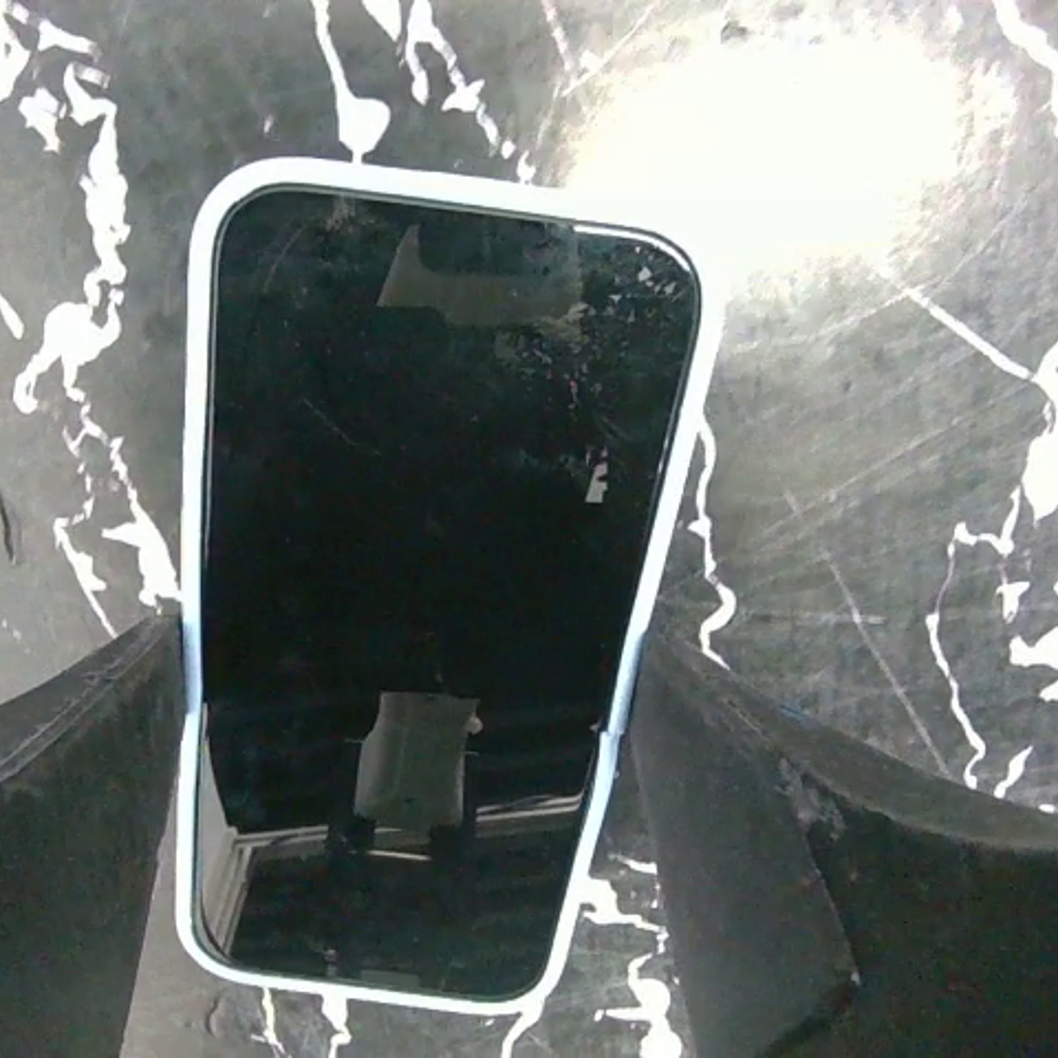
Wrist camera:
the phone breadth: 75 mm
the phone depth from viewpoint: 127 mm
